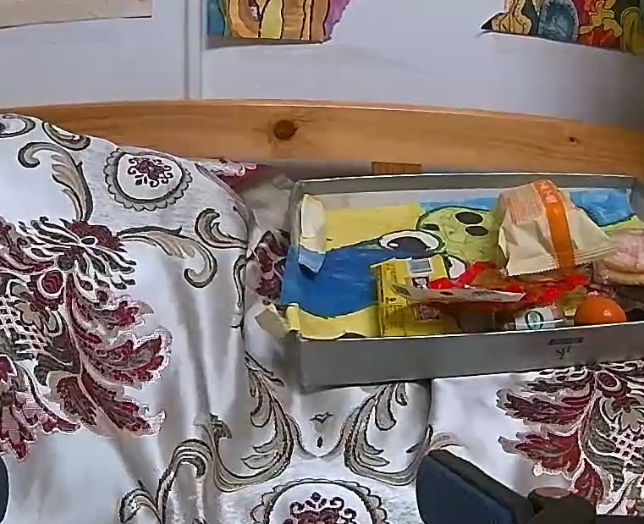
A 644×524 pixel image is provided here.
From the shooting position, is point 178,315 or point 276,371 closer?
point 178,315

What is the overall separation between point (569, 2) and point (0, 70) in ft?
2.080

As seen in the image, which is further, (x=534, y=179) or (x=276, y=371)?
(x=534, y=179)

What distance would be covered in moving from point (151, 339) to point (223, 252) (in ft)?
0.362

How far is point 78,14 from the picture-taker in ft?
1.978

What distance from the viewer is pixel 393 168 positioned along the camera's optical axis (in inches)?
23.42

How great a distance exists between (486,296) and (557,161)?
0.954 feet

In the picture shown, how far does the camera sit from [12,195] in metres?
0.368

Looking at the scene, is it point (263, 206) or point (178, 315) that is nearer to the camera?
point (178, 315)

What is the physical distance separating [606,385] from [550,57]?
41.3cm

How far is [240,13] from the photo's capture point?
615mm

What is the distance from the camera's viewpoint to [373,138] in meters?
0.587

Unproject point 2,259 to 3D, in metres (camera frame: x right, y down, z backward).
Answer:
(-0.173, -0.003, -0.314)

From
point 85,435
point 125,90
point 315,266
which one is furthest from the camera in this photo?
point 125,90

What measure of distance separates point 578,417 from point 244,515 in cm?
19.9

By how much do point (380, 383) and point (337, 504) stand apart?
0.114 metres

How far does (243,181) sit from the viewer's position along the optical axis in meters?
0.558

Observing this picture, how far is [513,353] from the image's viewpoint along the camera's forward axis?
0.379 metres

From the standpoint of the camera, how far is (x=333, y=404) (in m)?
0.387

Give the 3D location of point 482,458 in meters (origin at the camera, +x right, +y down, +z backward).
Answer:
(0.087, 0.100, -0.315)

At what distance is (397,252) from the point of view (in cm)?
53.0

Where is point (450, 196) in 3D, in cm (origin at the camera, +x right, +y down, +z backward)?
(12.4, -6.3, -59.9)

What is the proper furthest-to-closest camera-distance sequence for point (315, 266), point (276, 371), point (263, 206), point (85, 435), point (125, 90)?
1. point (125, 90)
2. point (263, 206)
3. point (315, 266)
4. point (276, 371)
5. point (85, 435)
